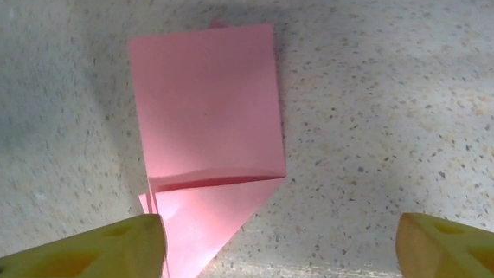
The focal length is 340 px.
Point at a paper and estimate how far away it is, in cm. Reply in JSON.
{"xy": [206, 86], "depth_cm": 22.7}
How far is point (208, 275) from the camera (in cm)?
25.3
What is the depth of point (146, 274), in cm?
8.3
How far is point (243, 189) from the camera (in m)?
0.24
